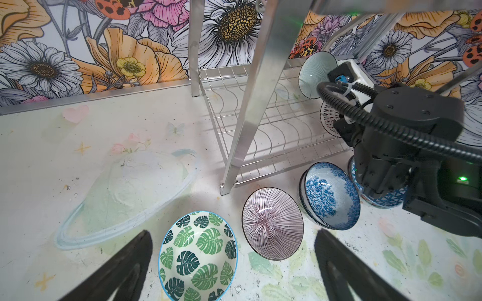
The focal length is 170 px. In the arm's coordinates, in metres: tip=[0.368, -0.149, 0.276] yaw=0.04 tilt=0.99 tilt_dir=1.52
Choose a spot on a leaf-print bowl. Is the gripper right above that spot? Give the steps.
Leaf-print bowl: at (198, 257)
Going straight down, the gripper lands at: (215, 247)
Gap right in the picture ≈ -0.029 m
Gap up in the picture ≈ -0.016 m
Picture right, in the arm's axes = (cos(yaw), sin(yaw)) = (cos(0.04), sin(0.04)) = (0.999, 0.040)
Picture up, in the arm's axes = (-sin(yaw), cos(yaw)) = (-0.040, 0.999)
Move = gap right * picture right + gap up * picture up = -0.029 * (0.999, 0.040) + (-0.016) * (-0.040, 0.999) = (-0.028, -0.017) m
Goal = tip + move = (0.368, -0.149) + (-0.028, -0.017) = (0.340, -0.166) m
Length of the move = sqrt((-0.028)^2 + (-0.017)^2) = 0.033 m
Lined up (within 0.02 m)? 0.033 >= 0.02, so no
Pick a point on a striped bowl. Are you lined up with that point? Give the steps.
Striped bowl: at (272, 224)
Going straight down, the gripper lands at: (215, 247)
Gap right in the picture ≈ 0.113 m
Gap up in the picture ≈ 0.037 m
Picture right, in the arm's axes = (cos(yaw), sin(yaw)) = (cos(0.04), sin(0.04)) = (0.999, 0.040)
Picture up, in the arm's axes = (-sin(yaw), cos(yaw)) = (-0.040, 0.999)
Move = gap right * picture right + gap up * picture up = 0.113 * (0.999, 0.040) + 0.037 * (-0.040, 0.999) = (0.111, 0.041) m
Goal = tip + move = (0.368, -0.149) + (0.111, 0.041) = (0.479, -0.108) m
Length of the move = sqrt(0.111^2 + 0.041^2) = 0.118 m
Lined up (within 0.02 m)? 0.118 >= 0.02, so no
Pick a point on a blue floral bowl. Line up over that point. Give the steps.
Blue floral bowl: at (331, 195)
Going straight down, the gripper lands at: (215, 247)
Gap right in the picture ≈ 0.244 m
Gap up in the picture ≈ 0.087 m
Picture right, in the arm's axes = (cos(yaw), sin(yaw)) = (cos(0.04), sin(0.04)) = (0.999, 0.040)
Picture up, in the arm's axes = (-sin(yaw), cos(yaw)) = (-0.040, 0.999)
Move = gap right * picture right + gap up * picture up = 0.244 * (0.999, 0.040) + 0.087 * (-0.040, 0.999) = (0.240, 0.097) m
Goal = tip + move = (0.368, -0.149) + (0.240, 0.097) = (0.608, -0.052) m
Length of the move = sqrt(0.240^2 + 0.097^2) = 0.259 m
Lined up already (within 0.02 m)? 0.259 >= 0.02, so no
